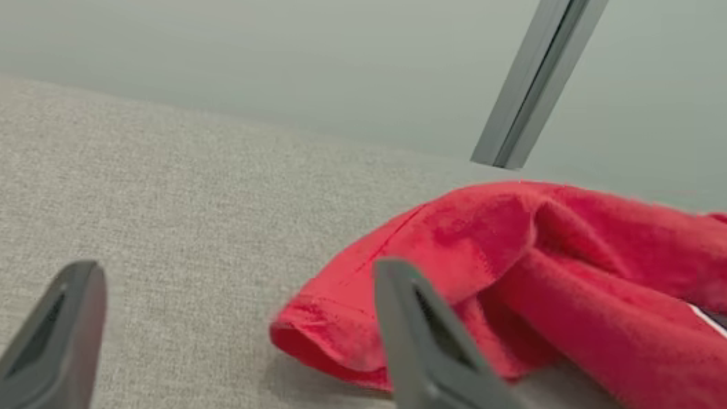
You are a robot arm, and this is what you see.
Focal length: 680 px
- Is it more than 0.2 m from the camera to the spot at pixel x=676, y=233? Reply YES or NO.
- YES
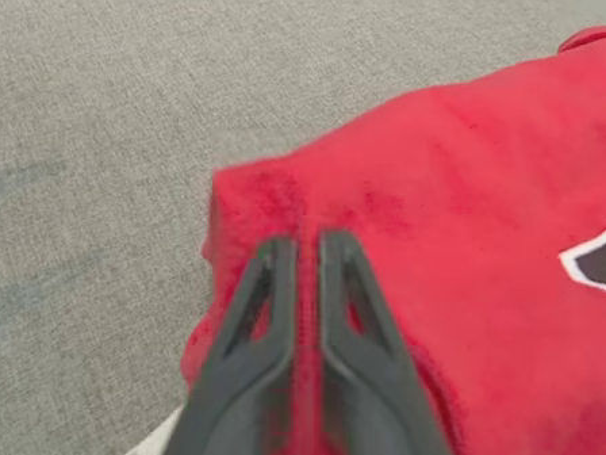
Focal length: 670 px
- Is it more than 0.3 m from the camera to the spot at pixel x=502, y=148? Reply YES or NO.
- NO
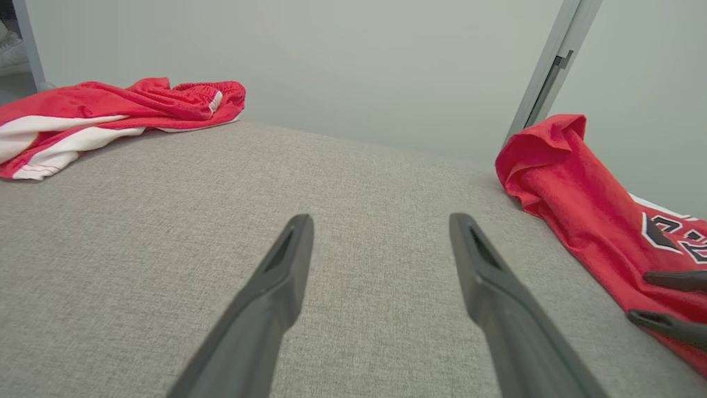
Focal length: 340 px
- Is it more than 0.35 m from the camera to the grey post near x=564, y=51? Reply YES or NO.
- YES
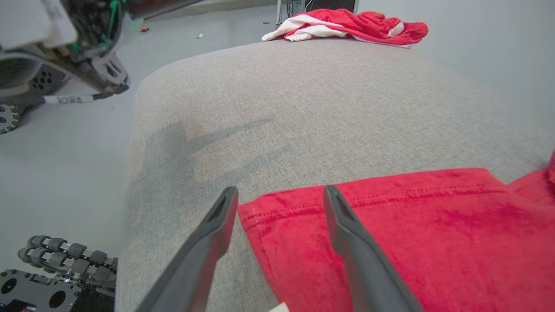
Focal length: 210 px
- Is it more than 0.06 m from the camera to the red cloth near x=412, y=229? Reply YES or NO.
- YES
